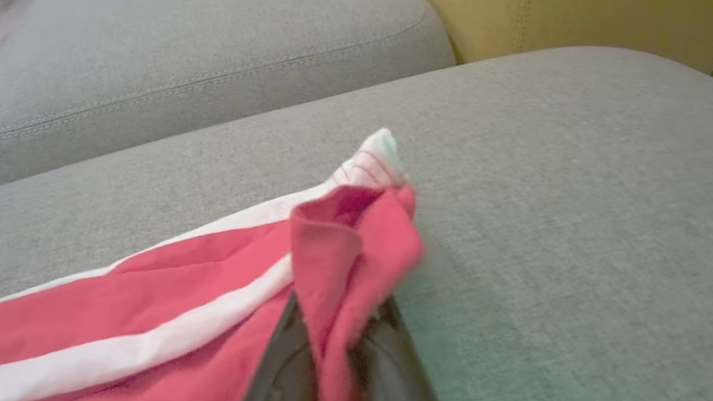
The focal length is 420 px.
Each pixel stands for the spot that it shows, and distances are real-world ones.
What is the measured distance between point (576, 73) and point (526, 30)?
6.24 inches

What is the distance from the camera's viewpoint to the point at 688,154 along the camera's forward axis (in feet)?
0.73

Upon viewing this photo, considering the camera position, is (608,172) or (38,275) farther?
(608,172)

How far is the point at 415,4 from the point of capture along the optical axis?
1.588 ft

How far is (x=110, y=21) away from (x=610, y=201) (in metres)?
0.52

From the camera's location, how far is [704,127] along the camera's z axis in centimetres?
24.4

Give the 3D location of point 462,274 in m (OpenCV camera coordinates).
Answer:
(0.043, 0.030, 0.174)

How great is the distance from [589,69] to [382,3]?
24.6 cm

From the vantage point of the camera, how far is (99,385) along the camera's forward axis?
0.13 m

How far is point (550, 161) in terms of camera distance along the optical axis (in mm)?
226

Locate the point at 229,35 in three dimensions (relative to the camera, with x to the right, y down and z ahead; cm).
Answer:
(-13.0, -16.8, 44.0)

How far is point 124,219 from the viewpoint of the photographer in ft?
0.71

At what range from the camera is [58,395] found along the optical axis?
5.03 inches

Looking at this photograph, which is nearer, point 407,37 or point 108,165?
point 108,165

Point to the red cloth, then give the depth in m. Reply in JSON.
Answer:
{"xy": [86, 355], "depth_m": 0.132}

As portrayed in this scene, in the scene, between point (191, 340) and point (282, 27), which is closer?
point (191, 340)

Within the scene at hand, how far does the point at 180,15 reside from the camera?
0.46m

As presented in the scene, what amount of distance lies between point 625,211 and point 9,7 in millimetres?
2453
